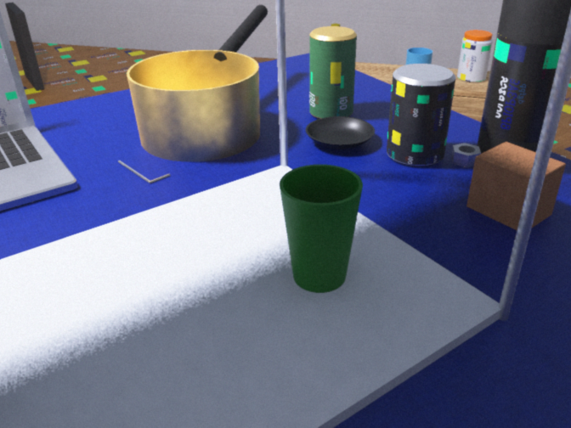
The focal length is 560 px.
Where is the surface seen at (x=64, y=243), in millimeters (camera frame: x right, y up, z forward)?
(-215, -29, 546)

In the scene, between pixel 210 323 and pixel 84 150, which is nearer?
pixel 210 323

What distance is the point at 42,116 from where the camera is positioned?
2.786ft

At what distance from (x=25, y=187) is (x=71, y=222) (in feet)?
0.295

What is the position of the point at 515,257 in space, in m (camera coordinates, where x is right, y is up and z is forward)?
(0.177, -0.034, 0.422)

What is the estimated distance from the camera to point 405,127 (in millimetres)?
664

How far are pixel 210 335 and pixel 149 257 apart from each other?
12.3 cm

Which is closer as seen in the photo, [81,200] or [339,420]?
[339,420]

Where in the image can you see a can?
[420,114]

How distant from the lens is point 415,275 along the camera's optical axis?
0.491m

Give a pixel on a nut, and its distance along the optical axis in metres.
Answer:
(465, 154), 0.677 metres

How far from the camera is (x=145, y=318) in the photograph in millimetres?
453

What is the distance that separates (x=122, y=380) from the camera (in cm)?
40.0

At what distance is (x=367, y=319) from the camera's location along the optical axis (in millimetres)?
445

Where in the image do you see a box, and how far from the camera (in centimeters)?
(511,183), 55.1 centimeters

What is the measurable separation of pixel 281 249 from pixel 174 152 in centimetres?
25.1

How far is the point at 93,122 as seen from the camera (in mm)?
826

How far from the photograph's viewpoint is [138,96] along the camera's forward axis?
0.692 metres

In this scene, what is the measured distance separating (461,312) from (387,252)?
9.6 centimetres
